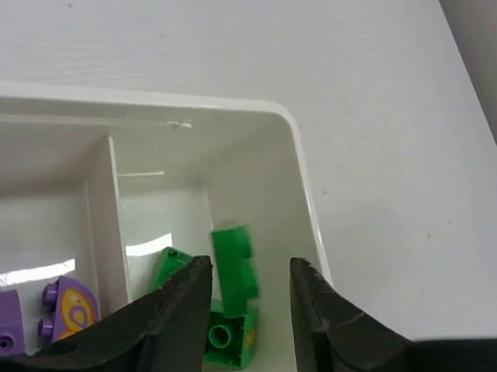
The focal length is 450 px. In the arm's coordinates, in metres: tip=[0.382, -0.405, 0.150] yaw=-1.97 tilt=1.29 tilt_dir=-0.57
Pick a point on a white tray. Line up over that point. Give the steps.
White tray: at (101, 177)
Going straight down, the gripper lands at: (142, 316)
Offset right in the picture: about -0.041 m
Offset up in the picture: about 0.058 m
Picture right, in the arm's axes = (cos(yaw), sin(yaw)) = (cos(-1.97), sin(-1.97)) = (-0.389, -0.921)
Picture up, in the arm's axes = (-sin(yaw), cos(yaw)) = (0.921, -0.389)
Move = offset right * picture right + offset up * picture up = -0.041 * (-0.389, -0.921) + 0.058 * (0.921, -0.389) = (0.069, 0.015) m
Target = tip + move = (0.382, -0.405) + (0.069, 0.015) = (0.451, -0.390) m
Length of the move = sqrt(0.069^2 + 0.015^2) = 0.071 m
Lined up before moving (within 0.02 m)? 0.071 >= 0.02, so no
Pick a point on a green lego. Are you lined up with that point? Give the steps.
Green lego: at (171, 258)
Going straight down, the gripper lands at: (142, 316)
Offset right in the picture: about 0.009 m
Offset up in the picture: about 0.032 m
Picture right, in the arm's axes = (cos(yaw), sin(yaw)) = (cos(-1.97), sin(-1.97)) = (-0.389, -0.921)
Picture up, in the arm's axes = (-sin(yaw), cos(yaw)) = (0.921, -0.389)
Move = offset right * picture right + offset up * picture up = 0.009 * (-0.389, -0.921) + 0.032 * (0.921, -0.389) = (0.026, -0.021) m
Target = tip + move = (0.382, -0.405) + (0.026, -0.021) = (0.408, -0.426) m
Length of the move = sqrt(0.026^2 + (-0.021)^2) = 0.033 m
Lined up (within 0.02 m)? 0.033 >= 0.02, so no
